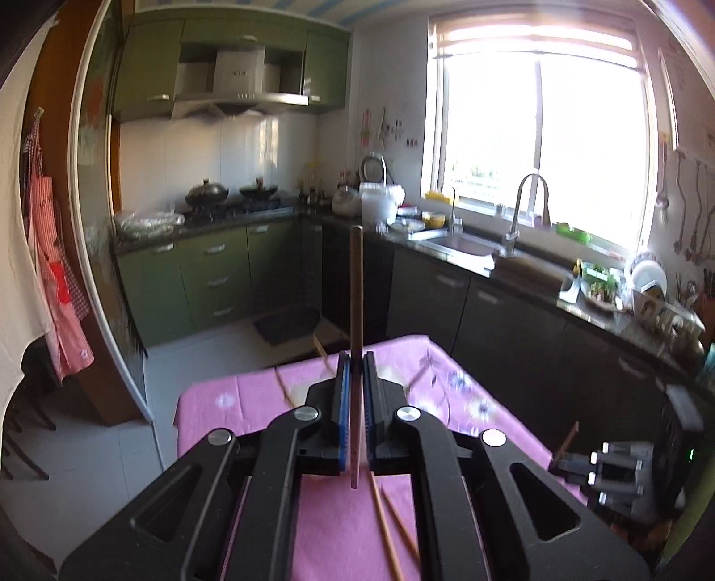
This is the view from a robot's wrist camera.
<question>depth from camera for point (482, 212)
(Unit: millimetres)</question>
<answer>1397 mm</answer>
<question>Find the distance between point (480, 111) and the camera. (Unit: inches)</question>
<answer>50.2 in</answer>
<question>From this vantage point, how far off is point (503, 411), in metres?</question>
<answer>0.450 m</answer>
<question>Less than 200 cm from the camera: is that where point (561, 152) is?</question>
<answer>yes</answer>
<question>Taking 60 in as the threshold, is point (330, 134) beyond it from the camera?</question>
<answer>yes</answer>
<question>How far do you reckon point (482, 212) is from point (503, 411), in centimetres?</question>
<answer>125.2 cm</answer>
